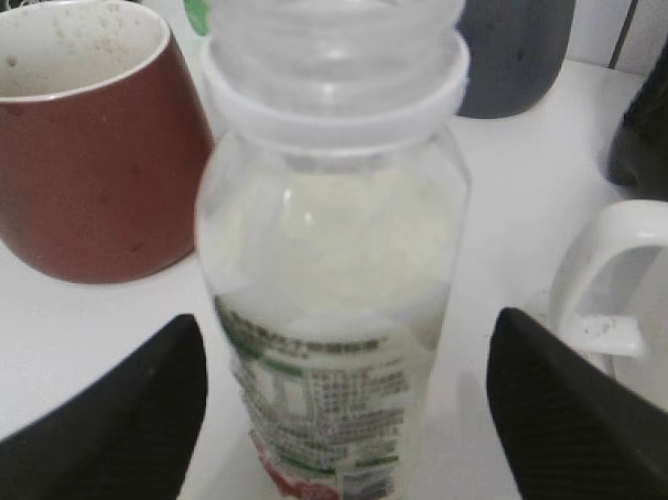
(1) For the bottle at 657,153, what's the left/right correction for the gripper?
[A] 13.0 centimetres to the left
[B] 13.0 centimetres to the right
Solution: B
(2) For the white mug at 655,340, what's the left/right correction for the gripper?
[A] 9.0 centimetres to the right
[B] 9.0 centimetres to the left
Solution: A
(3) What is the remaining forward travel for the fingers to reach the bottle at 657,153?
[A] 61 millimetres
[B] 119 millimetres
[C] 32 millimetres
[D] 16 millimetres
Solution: B
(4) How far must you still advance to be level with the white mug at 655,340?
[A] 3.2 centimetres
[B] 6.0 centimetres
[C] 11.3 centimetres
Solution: A
